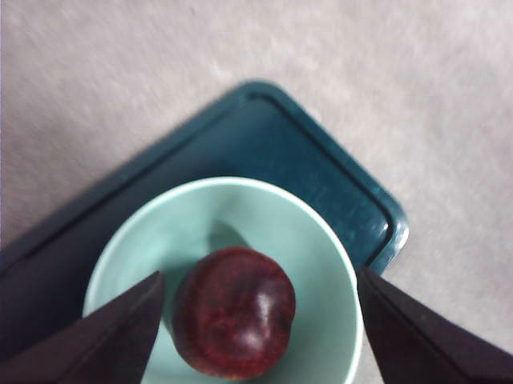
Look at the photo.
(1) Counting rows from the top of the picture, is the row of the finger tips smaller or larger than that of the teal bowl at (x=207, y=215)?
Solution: larger
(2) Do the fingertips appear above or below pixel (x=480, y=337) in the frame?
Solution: above
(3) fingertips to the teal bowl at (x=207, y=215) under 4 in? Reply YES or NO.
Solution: YES
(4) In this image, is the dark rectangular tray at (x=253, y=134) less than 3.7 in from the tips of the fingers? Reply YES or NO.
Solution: NO
